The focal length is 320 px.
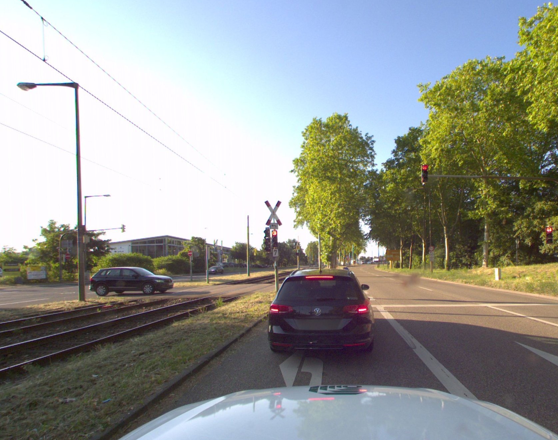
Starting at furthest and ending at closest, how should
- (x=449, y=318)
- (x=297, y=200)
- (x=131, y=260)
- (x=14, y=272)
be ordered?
(x=297, y=200), (x=131, y=260), (x=14, y=272), (x=449, y=318)

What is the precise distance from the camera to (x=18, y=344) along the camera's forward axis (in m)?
7.10

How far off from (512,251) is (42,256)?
55.6m

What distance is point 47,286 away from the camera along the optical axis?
115 feet

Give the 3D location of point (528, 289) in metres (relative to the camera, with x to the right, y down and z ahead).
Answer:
(12.07, 3.21, 13.64)

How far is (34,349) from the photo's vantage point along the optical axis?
23.8ft

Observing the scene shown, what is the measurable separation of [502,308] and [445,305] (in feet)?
5.85

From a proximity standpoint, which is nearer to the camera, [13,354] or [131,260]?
[13,354]

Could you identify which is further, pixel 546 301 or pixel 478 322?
pixel 546 301

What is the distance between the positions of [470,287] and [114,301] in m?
19.6

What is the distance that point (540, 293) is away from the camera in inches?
492

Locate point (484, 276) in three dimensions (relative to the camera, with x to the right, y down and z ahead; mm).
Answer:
(15953, 4166, 22459)

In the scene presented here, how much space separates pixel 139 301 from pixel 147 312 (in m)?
5.40

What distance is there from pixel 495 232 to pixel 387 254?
104 feet

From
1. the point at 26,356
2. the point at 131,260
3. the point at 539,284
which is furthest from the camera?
the point at 131,260

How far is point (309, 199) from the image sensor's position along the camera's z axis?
43.4 metres

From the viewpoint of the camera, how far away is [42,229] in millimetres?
43575

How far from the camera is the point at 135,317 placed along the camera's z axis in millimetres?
10860

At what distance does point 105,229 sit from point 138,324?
31.1 m

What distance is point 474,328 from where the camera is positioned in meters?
6.59

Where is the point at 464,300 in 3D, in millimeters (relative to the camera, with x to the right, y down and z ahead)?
(7591, 3166, 11827)

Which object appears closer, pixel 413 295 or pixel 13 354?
pixel 13 354

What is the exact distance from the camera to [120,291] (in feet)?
66.3
